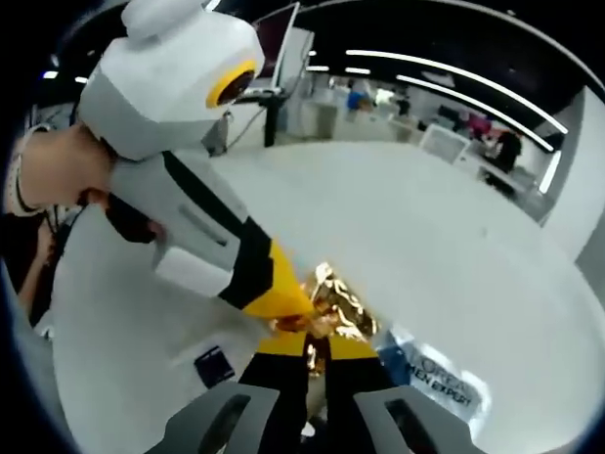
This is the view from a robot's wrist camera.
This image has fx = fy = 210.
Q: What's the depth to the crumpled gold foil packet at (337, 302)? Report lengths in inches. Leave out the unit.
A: 5.3
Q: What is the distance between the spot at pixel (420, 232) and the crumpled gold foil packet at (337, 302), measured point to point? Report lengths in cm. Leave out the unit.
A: 17.0
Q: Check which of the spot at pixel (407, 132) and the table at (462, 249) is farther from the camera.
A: spot at pixel (407, 132)
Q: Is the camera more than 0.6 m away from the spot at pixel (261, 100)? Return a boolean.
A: False
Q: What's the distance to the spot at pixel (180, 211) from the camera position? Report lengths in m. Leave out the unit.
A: 0.071
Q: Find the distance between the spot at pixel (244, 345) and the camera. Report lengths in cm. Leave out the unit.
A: 11.1
